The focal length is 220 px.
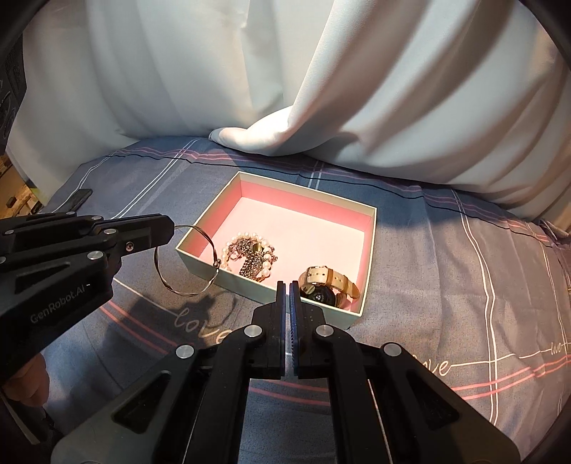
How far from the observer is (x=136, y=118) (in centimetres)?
42.8

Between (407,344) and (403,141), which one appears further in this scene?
(403,141)

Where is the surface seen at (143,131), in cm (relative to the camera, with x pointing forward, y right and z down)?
(49.1, -40.7, -28.6)

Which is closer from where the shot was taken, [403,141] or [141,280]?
[141,280]

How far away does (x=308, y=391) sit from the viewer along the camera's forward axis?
0.164 metres

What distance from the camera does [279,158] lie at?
0.415 meters

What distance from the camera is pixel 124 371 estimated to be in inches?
5.86

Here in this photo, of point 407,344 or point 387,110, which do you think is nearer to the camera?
point 407,344

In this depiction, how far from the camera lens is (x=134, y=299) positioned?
0.689ft

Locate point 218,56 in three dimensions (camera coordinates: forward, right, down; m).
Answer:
(0.282, -0.116, -0.305)

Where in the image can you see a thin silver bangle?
(186, 264)

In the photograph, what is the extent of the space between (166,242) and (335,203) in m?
0.219

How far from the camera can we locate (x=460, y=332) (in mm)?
184

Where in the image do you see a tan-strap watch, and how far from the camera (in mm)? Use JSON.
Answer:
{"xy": [328, 285], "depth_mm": 188}

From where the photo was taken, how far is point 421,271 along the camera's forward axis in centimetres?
24.6

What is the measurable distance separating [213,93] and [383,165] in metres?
0.340

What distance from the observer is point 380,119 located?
23.1 centimetres

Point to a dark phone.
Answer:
[79,198]

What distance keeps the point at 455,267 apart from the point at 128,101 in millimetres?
734

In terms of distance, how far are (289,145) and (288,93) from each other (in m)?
0.092
